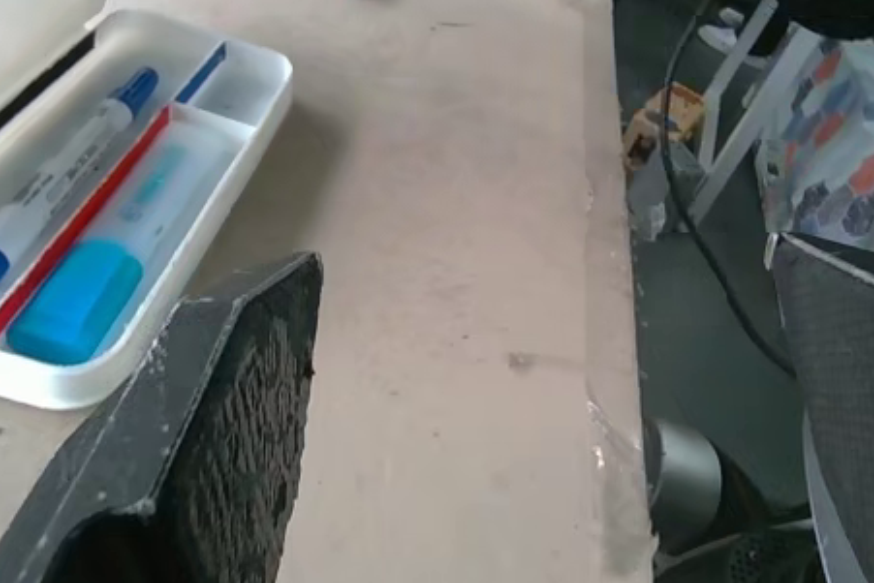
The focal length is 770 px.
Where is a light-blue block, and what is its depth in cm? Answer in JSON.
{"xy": [72, 301], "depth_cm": 22.6}
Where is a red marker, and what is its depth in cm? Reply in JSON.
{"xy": [72, 227], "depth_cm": 24.7}
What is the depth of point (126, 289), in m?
0.24
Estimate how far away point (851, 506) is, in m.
0.08
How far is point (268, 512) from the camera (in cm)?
7.8
